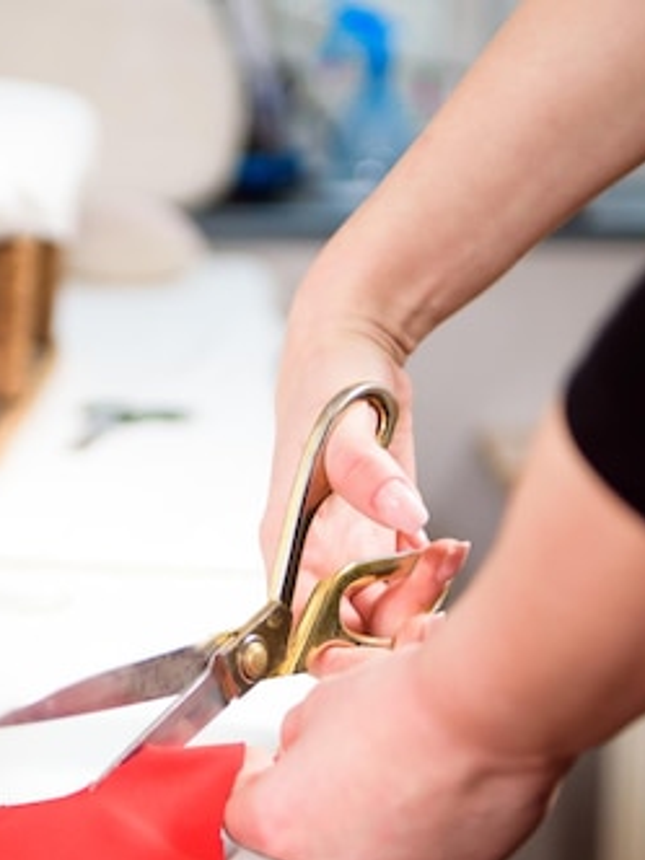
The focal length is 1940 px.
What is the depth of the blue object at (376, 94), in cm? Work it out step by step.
Edges: (358, 0), (376, 181)
True size ~ 19.0 cm
Apparent size = sqrt((376 - 358)**2 + (181 - 0)**2) = 182 px
Depth = focal length * true size / apparent size = 1940 * 19.0 / 182 = 202.5 cm
